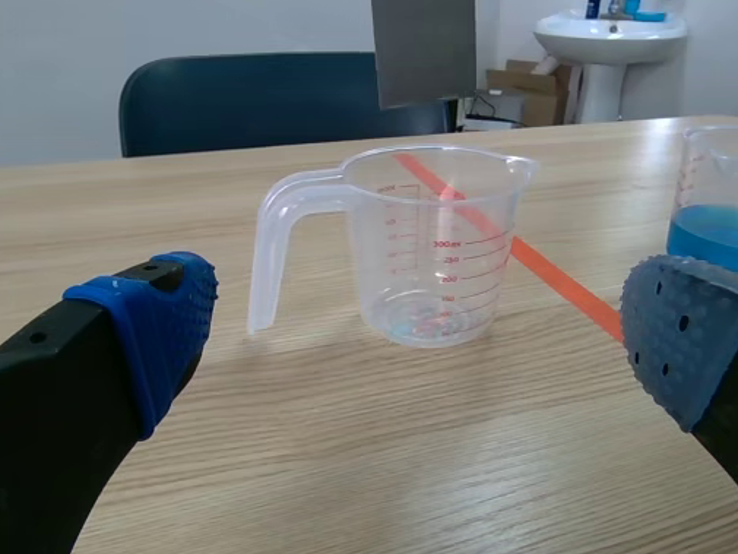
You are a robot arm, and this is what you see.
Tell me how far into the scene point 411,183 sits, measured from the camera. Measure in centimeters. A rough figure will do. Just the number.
31
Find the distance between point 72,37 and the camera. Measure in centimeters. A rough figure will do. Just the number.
95
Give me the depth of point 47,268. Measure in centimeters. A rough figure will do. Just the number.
38
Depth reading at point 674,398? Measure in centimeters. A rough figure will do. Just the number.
10
